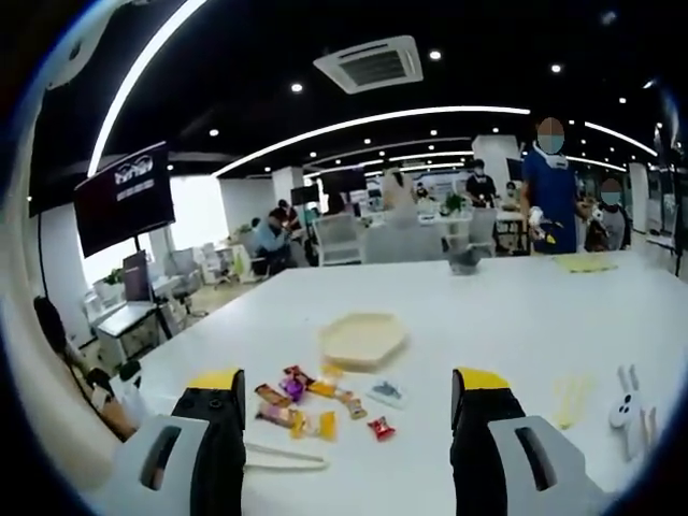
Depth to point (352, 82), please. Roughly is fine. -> 191 cm.
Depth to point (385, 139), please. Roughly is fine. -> 499 cm.
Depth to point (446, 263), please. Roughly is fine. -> 102 cm.
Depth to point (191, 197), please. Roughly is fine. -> 432 cm.
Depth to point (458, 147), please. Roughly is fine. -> 497 cm.
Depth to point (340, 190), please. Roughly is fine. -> 299 cm.
